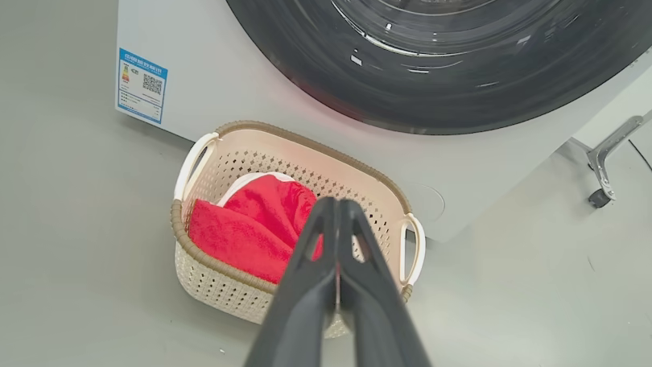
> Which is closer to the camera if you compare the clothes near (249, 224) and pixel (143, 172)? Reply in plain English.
I'd say the clothes near (249, 224).
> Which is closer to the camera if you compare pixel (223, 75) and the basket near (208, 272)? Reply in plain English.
I'd say the basket near (208, 272).
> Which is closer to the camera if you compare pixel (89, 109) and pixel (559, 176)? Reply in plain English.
I'd say pixel (89, 109).
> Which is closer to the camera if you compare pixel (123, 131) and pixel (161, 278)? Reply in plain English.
I'd say pixel (161, 278).
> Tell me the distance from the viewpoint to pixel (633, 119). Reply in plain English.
It's 105.6 cm away.
